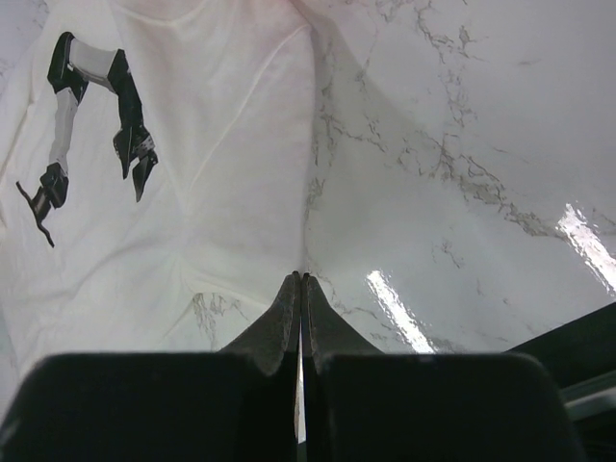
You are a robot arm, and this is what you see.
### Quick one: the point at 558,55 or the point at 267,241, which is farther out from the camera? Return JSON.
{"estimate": "point at 267,241"}

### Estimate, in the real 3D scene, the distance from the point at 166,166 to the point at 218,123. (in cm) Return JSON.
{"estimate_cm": 7.4}

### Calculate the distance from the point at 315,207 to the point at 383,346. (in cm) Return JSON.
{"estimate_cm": 11.3}

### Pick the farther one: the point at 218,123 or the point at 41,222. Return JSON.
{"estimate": "point at 41,222"}

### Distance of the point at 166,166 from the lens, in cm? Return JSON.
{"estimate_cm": 35.7}

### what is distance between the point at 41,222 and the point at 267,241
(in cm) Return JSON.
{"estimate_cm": 37.3}

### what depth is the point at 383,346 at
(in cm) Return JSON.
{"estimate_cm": 26.9}

